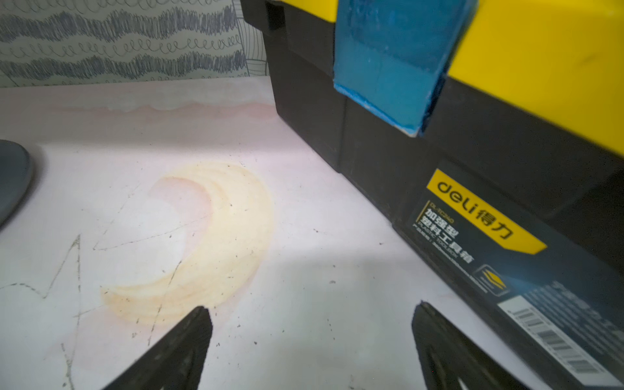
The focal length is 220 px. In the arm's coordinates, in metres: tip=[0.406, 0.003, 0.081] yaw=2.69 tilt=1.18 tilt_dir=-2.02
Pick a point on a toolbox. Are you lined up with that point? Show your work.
Toolbox: pixel (539, 68)
Spot straight below the gripper: (310, 342)
Gap right in the image ≈ 0.066 m
Gap up in the image ≈ 0.042 m
Image right, in the arm's axes = (cos(yaw), sin(yaw)) = (cos(2.69), sin(2.69)) = (-0.900, 0.436)
Image up, in the arm's axes = (-sin(yaw), cos(yaw)) = (-0.436, -0.900)
Move = gap right · image right + gap up · image up = 0.066 · (-0.900, 0.436) + 0.042 · (-0.436, -0.900) = (-0.078, -0.009) m
Target = tip + move = (0.406, 0.003) + (-0.078, -0.009) = (0.328, -0.006) m
Length of the move = √((-0.078)² + (-0.009)²) = 0.079 m
Lined up (within 0.02 m)? 0.079 ≥ 0.02, so no
